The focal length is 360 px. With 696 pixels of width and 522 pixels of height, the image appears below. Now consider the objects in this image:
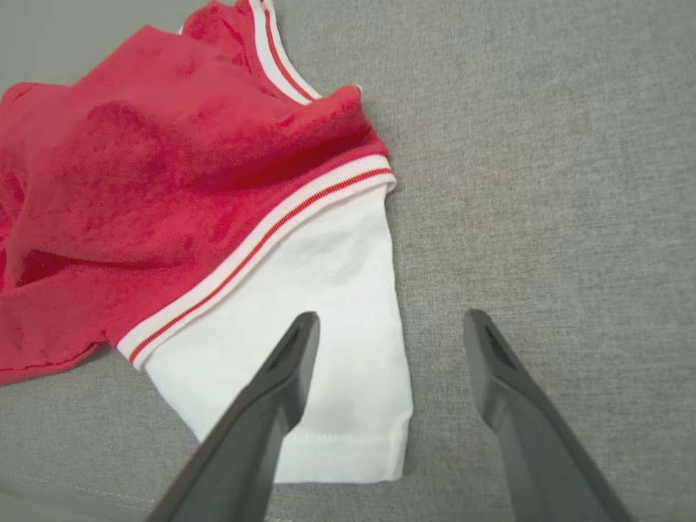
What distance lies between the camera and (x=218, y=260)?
0.583 feet

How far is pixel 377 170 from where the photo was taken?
0.502ft

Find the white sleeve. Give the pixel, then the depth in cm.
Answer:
(329, 318), 14.2 cm

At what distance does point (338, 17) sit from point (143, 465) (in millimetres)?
265

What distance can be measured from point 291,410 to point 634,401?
0.103m

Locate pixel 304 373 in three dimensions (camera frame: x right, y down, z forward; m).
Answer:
(-0.011, 0.028, 0.088)

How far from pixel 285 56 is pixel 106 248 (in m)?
0.144

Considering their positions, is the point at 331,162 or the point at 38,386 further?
the point at 38,386

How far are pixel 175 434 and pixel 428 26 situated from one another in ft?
0.777

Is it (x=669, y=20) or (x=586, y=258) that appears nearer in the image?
(x=586, y=258)

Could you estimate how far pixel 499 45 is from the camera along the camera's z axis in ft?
0.536

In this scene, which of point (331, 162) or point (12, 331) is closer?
point (331, 162)

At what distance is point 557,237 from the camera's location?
0.119 metres

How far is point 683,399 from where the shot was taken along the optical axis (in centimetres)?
9.2

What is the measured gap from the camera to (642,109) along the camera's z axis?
0.405ft

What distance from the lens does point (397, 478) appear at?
0.121 meters

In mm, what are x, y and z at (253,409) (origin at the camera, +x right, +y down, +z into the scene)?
(-19, 30, 72)

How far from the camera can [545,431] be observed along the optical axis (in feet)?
0.207
